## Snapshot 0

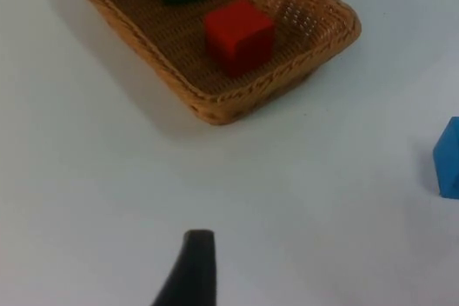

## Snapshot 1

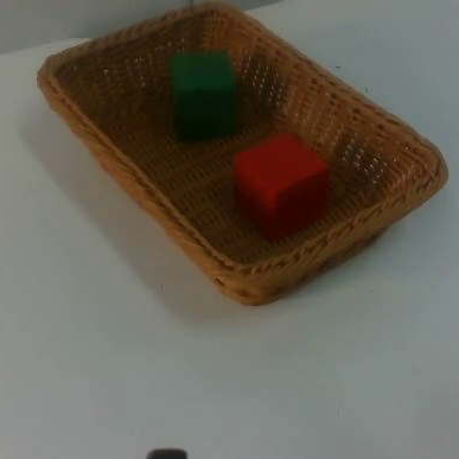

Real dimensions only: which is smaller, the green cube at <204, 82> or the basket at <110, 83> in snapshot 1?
green cube
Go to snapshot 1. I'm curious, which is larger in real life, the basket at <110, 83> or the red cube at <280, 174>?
basket
